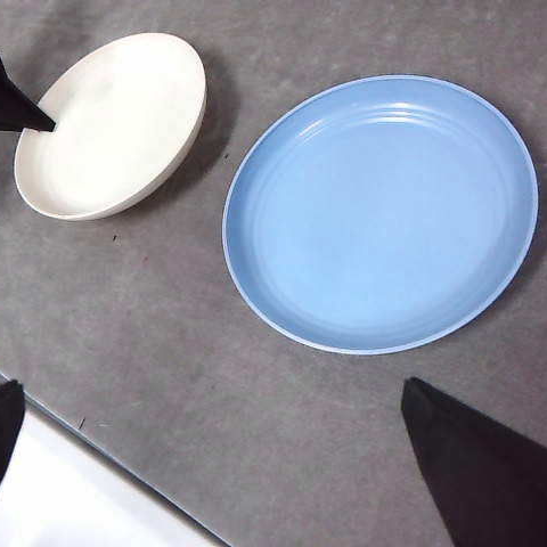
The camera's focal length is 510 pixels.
Aligning the TCP with the blue plate at (382, 207) requires a shift to the right.
Measured from the fingertips in the gripper frame, the overexposed white plate at (127, 107) lies 82 mm left, 41 mm up and 411 mm forward.
Depth-wise, along the approach, the blue plate at (382, 207) lies in front of the fingers by 241 mm.
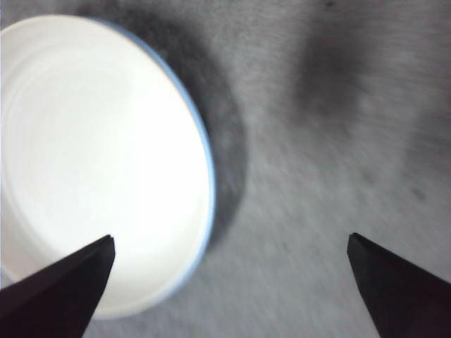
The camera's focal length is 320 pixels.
Aligning the TCP with the white plate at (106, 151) requires a shift to the left.
Depth-wise, along the approach, the white plate lies in front of the fingers by 102 mm.
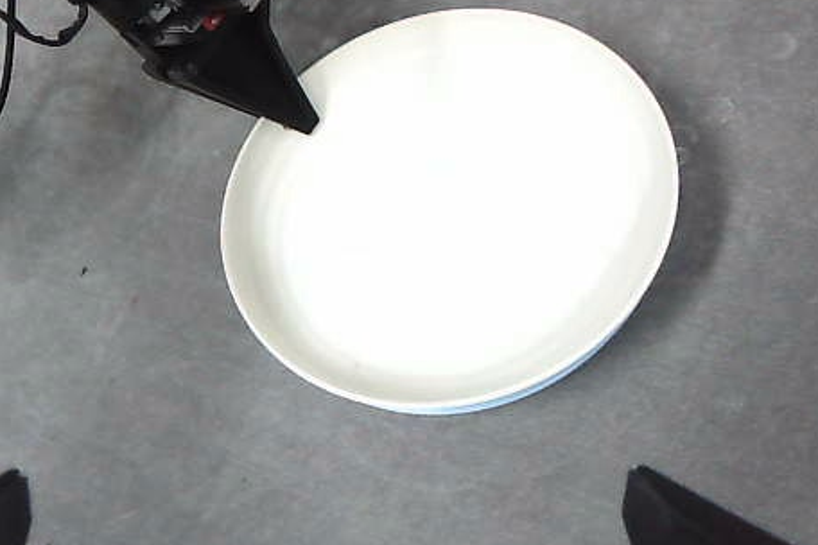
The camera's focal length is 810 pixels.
Aligning the TCP with the white plate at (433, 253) requires a shift to the right.
Depth-wise, along the approach, the white plate lies in front of the fingers by 269 mm.
